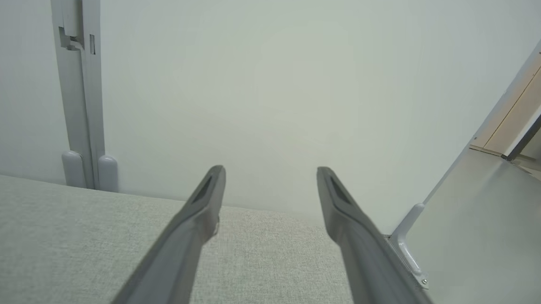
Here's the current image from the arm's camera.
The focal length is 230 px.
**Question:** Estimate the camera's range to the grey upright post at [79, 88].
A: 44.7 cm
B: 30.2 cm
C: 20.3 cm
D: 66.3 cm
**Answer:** A

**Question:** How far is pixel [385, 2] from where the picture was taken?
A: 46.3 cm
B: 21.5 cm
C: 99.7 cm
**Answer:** A

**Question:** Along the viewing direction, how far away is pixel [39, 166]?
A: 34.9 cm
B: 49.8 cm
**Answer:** B

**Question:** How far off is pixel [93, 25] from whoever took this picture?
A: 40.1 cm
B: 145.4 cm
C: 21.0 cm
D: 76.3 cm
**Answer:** A

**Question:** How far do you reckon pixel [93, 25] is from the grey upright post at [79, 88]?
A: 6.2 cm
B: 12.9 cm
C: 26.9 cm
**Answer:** B

